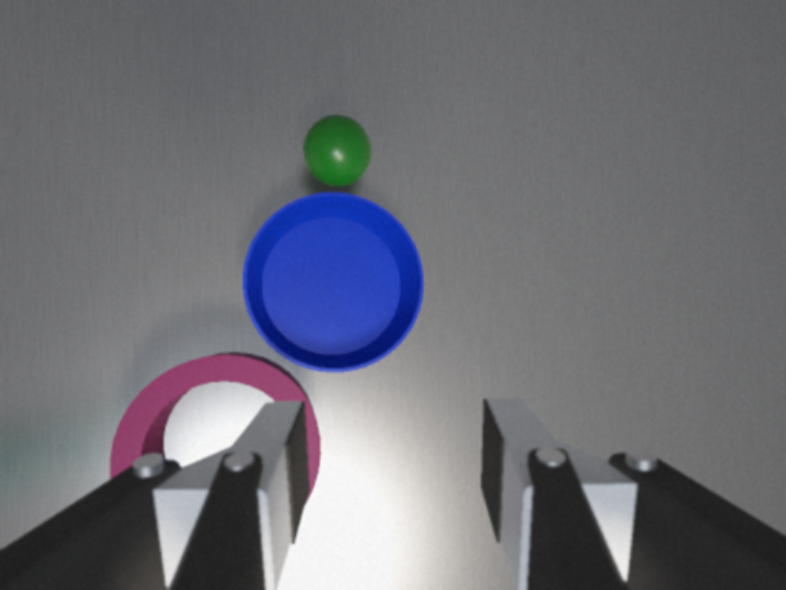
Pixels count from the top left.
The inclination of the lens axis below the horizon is 77 deg.
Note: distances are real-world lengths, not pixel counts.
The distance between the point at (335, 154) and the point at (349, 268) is 73mm.
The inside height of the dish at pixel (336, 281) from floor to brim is 24mm.
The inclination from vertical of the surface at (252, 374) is 90 deg.
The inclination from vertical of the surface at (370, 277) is 90 deg.
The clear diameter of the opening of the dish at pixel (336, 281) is 103mm.
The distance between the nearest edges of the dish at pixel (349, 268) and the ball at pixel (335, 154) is 8mm.
